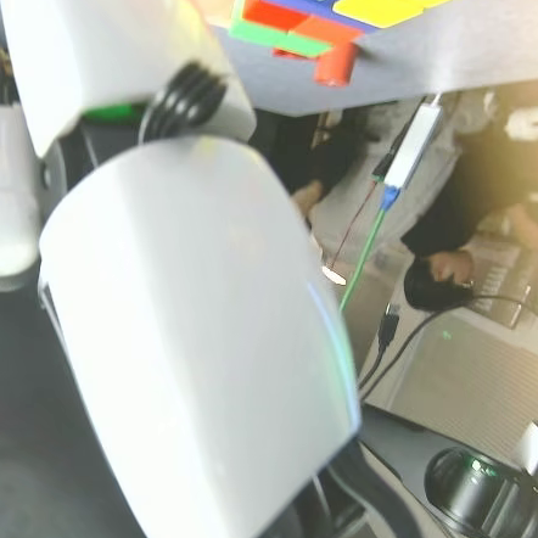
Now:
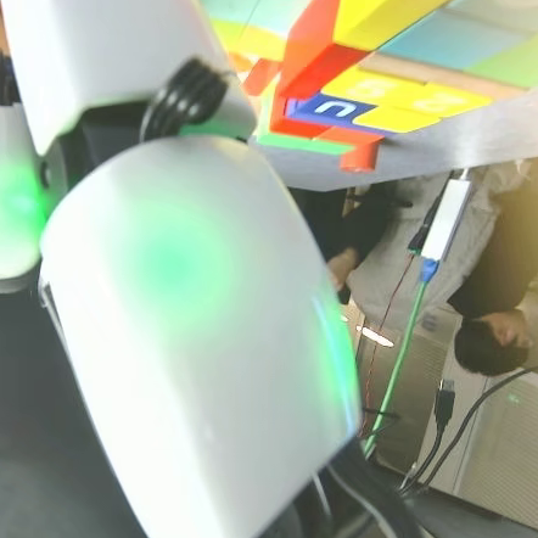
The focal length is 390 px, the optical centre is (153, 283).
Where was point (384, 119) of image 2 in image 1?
[365, 7]
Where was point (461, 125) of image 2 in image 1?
[442, 35]
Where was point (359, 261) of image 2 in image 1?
[323, 195]
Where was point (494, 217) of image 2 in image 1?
[455, 157]
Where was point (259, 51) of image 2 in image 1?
out of view
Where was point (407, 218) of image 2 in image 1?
[373, 153]
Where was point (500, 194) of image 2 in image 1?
[464, 135]
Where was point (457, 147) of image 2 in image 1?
[433, 66]
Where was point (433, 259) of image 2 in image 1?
[395, 187]
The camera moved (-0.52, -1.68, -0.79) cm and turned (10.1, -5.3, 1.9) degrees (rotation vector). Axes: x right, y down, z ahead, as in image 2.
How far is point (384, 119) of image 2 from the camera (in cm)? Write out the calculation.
Match in image 1: (365, 7)
Lens distortion: too large to triangulate
Depth ≈ 18.4 cm
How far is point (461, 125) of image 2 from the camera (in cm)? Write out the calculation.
Match in image 1: (442, 35)
Lens distortion: too large to triangulate
Depth ≈ 27.1 cm
